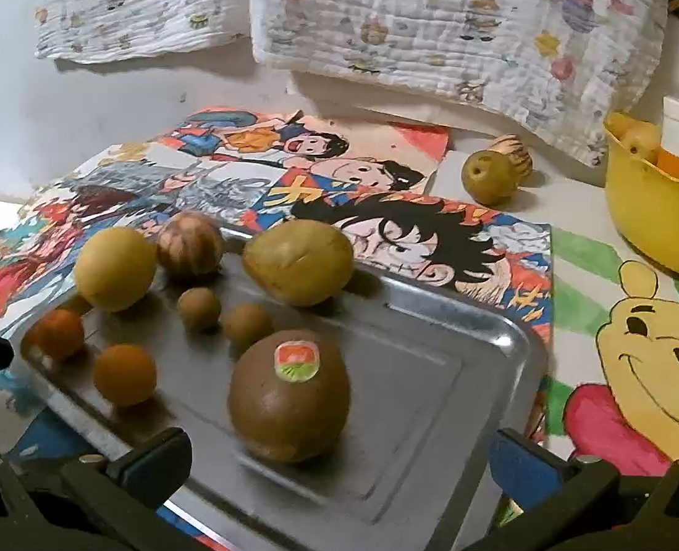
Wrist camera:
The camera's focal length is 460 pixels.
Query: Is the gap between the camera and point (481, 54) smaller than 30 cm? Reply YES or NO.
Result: NO
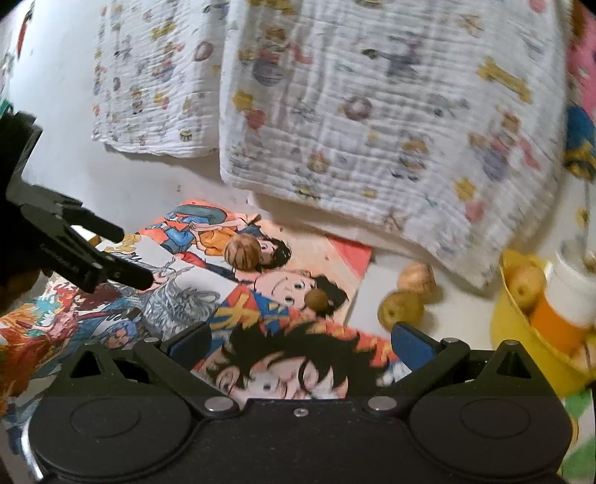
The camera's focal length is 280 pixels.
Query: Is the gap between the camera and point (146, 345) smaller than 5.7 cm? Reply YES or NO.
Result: NO
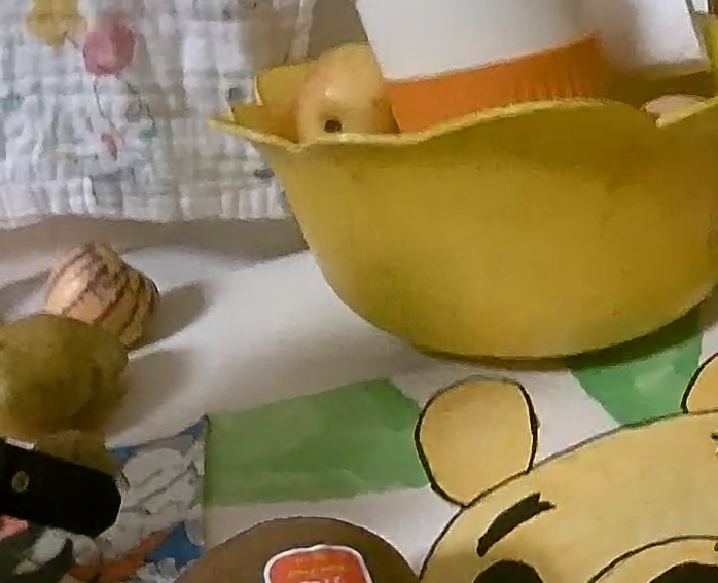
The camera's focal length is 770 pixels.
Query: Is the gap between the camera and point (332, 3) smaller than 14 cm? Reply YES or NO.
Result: NO
